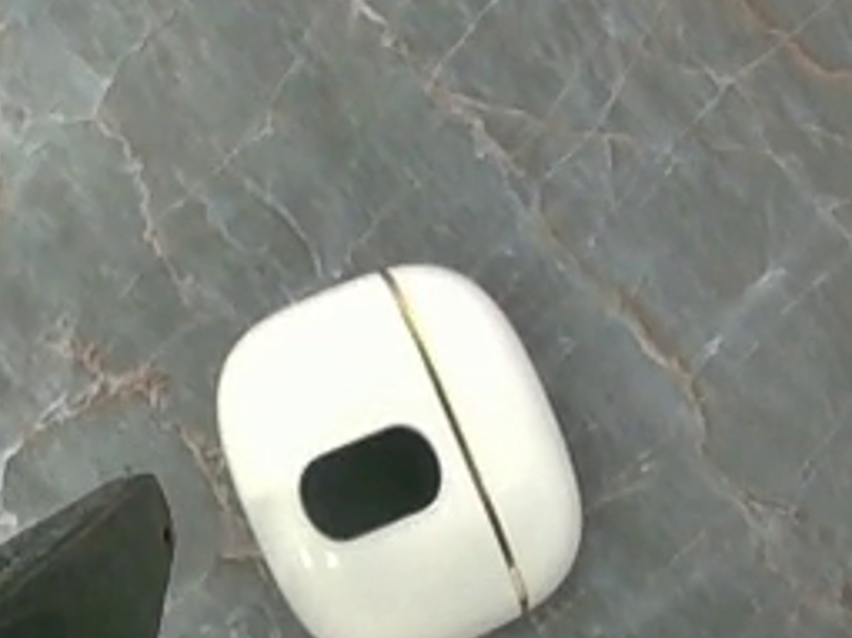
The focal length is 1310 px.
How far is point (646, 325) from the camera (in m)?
0.210
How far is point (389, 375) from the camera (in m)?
0.178
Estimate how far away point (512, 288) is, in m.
0.205
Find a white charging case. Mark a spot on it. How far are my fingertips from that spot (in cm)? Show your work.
Where the fingertips would meet: at (535, 526), depth ≈ 14.9 cm
White charging case: at (399, 465), depth ≈ 17.6 cm
Forward = object depth − fingertip depth = 17.6 − 14.9 = 2.7 cm
Right of the fingertips ≈ -1.9 cm
Down from the fingertips ≈ -0.4 cm
Distance = √(forward² + right² + down²) = √(2.7² + (-1.9)² + (-0.4)²) = 3.3 cm
